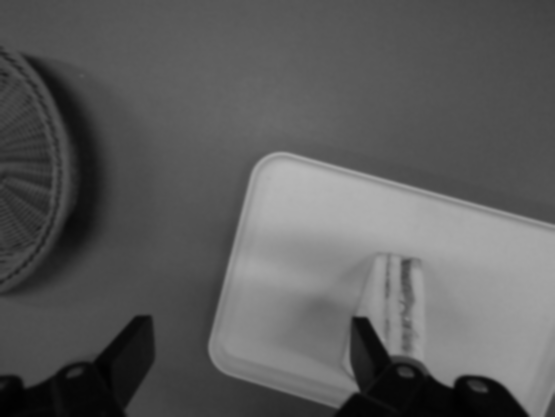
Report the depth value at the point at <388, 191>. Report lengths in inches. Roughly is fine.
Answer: about 14 in
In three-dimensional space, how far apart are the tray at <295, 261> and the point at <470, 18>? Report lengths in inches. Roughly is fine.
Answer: about 12 in
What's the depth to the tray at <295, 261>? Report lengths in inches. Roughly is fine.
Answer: about 15 in
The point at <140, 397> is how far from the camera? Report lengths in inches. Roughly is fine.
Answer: about 16 in
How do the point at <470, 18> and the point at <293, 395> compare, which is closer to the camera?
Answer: the point at <470, 18>
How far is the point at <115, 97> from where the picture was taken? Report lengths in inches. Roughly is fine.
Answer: about 15 in
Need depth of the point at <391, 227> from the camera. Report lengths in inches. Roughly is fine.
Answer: about 14 in
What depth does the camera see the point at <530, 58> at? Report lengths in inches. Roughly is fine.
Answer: about 13 in
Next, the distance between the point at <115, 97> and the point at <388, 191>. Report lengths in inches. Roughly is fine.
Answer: about 13 in
